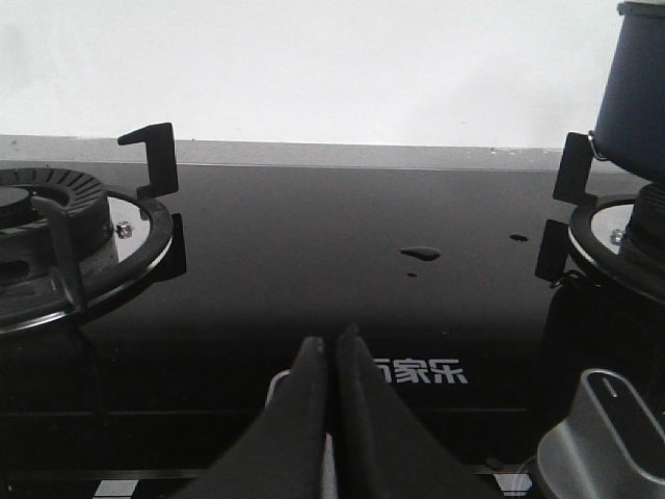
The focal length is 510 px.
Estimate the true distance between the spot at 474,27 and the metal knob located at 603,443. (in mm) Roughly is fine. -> 442
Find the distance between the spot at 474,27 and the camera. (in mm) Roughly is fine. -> 510
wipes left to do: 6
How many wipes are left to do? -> There are 6 wipes left to do.
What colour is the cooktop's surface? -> The cooktop's surface is black.
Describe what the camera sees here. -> A glossy gas cooktop fills most of the view, with a burner on the left and another partly visible on the right. A dark pot or similar vessel sits over the right burner, and a few drops of liquid lie on the shiny surface. Dark gripper fingers reach in from the bottom, in front of a pale wall.
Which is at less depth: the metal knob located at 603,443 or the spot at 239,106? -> metal knob located at 603,443
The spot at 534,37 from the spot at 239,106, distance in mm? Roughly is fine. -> 307
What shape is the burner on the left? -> Round, like a ring.
